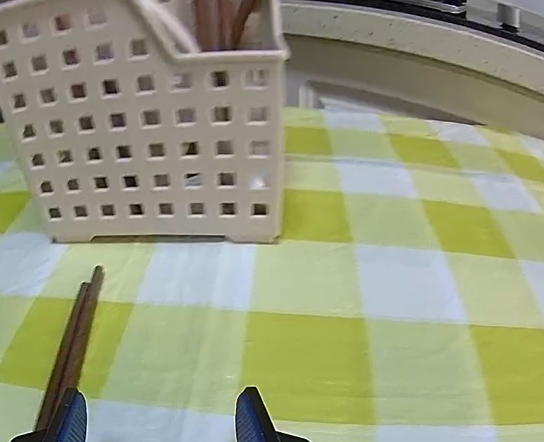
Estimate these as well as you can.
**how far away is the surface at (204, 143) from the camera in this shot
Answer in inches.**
approximately 8.1 inches

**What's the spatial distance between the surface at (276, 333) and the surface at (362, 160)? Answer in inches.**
approximately 7.5 inches

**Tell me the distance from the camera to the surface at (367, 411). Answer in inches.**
approximately 6.3 inches

